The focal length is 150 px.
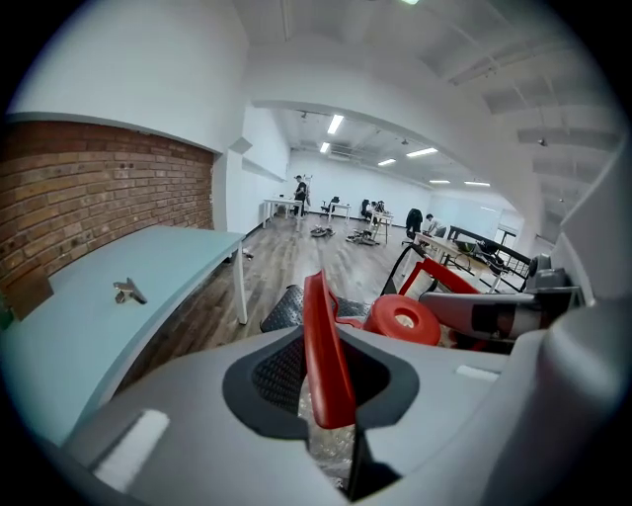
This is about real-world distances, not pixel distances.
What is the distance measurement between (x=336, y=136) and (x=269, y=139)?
313.1 cm

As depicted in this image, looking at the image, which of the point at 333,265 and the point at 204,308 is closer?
the point at 204,308

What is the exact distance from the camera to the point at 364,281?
78.22 inches

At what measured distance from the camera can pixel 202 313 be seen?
41.24 inches

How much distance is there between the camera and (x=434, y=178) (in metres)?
5.396

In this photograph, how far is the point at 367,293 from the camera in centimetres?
174.0

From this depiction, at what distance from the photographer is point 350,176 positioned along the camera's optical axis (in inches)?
234.04

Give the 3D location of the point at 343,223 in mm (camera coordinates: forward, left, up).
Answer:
(5889, -1104, 1190)

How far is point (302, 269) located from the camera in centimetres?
206.4

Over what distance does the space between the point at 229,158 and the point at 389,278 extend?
82.18 inches

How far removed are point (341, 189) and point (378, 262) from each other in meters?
4.575

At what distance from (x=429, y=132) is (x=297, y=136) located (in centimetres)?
499.2

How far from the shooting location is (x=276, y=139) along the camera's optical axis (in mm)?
3399

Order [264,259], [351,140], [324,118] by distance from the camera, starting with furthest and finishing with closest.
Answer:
1. [351,140]
2. [324,118]
3. [264,259]

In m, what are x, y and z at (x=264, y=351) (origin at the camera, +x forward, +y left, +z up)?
(0.064, 0.026, -0.049)

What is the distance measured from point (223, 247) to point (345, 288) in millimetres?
1469

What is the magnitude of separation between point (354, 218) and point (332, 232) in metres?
3.011

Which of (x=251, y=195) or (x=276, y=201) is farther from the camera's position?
(x=276, y=201)

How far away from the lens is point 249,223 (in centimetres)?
296.2

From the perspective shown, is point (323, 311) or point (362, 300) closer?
point (323, 311)

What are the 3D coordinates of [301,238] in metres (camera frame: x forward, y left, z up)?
(3.343, 0.322, 0.330)

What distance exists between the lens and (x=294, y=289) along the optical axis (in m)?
1.351

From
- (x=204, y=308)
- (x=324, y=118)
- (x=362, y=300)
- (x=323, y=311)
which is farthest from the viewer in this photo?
(x=324, y=118)
